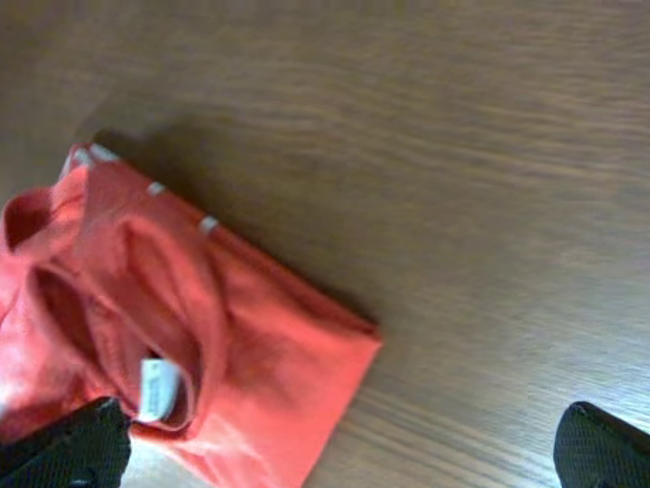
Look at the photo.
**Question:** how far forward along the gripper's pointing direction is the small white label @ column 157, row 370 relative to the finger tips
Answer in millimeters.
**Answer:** Approximately 125 mm

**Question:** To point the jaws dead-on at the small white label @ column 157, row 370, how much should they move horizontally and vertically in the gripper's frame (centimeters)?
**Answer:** Left: 9.9 cm, down: 8.7 cm

